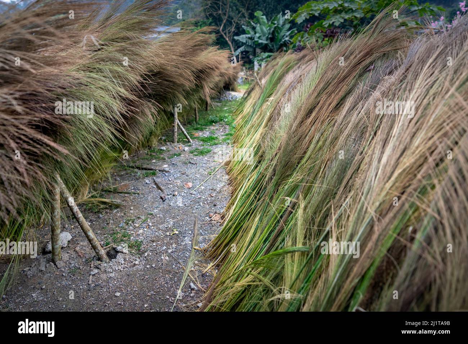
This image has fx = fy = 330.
Q1. From this vantage point, how far off is the point at x=56, y=61?
A1. ~1.57 m.

Q2. From this vantage point, how far off is the wooden stake seen at x=82, y=222?
A2. ~1.95 m.

Q3. From this vantage point, how far off is the point at x=76, y=241?
A3. ~2.18 m.

Q4. From this vantage point, how far off is the point at x=62, y=16?
A4. ~1.60 m.

